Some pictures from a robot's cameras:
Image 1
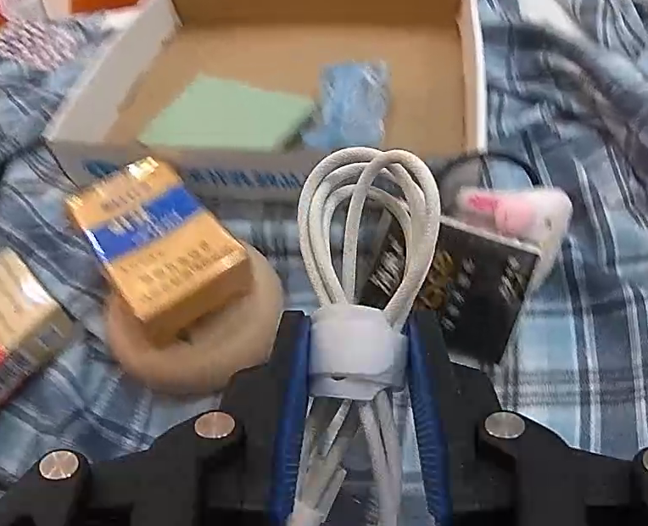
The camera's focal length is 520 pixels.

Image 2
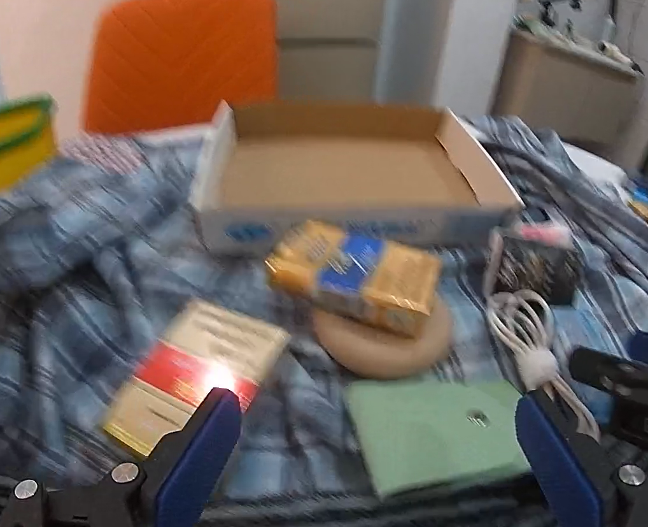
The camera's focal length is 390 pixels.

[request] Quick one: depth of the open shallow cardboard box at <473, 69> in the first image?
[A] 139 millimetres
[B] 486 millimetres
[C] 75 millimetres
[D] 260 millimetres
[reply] [D]
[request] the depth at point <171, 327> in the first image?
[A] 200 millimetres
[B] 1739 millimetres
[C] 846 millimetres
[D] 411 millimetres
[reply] [A]
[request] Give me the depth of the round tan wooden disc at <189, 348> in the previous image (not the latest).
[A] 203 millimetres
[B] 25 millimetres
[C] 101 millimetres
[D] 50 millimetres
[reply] [A]
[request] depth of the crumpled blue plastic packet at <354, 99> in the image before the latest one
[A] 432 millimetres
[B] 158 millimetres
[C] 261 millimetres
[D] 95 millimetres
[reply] [C]
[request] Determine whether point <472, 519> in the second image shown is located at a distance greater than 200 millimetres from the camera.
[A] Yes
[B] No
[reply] [B]
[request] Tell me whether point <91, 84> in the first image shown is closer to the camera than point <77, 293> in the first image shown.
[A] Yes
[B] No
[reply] [B]
